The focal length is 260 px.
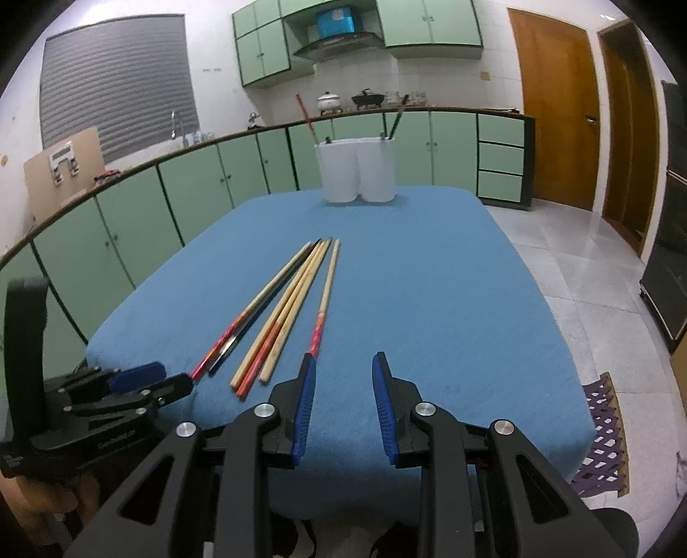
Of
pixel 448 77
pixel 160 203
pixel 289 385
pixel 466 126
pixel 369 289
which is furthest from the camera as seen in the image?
pixel 448 77

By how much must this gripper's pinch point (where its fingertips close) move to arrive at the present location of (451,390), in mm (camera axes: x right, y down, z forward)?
(71, 30, 30)

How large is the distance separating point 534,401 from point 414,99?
7.443 ft

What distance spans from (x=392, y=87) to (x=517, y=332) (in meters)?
2.700

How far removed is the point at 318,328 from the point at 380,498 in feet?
0.467

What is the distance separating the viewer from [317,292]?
0.890 feet

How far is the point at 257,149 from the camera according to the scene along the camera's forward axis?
1859 mm

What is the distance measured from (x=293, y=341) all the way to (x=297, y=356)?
0.018 metres

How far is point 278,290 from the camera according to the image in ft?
0.916

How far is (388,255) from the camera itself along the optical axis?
314 mm

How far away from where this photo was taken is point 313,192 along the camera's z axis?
617 mm

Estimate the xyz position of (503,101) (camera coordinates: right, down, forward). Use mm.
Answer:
(1464, -1750, 1591)

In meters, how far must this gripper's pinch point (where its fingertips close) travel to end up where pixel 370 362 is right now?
0.066

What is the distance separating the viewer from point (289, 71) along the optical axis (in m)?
1.863

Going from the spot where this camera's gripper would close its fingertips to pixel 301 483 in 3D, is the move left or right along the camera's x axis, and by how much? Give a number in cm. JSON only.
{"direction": "left", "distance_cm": 2.6}

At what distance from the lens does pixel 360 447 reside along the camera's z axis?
0.456ft

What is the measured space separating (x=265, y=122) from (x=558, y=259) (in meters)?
3.094

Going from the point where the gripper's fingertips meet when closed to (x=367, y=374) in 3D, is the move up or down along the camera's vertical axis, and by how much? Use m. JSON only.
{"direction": "down", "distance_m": 0.022}

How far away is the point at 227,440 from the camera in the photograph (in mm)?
67

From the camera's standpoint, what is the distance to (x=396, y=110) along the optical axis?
66.12 inches

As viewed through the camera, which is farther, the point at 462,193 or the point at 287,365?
the point at 462,193

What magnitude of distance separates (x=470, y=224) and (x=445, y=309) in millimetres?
213

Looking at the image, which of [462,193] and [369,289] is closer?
[369,289]

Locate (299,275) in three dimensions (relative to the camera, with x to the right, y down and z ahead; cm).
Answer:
(-4.8, -1.8, 29.0)

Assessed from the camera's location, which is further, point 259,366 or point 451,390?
point 259,366

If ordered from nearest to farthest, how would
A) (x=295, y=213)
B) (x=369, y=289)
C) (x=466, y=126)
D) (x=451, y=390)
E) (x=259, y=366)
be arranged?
(x=451, y=390), (x=259, y=366), (x=369, y=289), (x=295, y=213), (x=466, y=126)

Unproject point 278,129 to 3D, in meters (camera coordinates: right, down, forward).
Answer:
(-0.599, -1.483, 2.025)
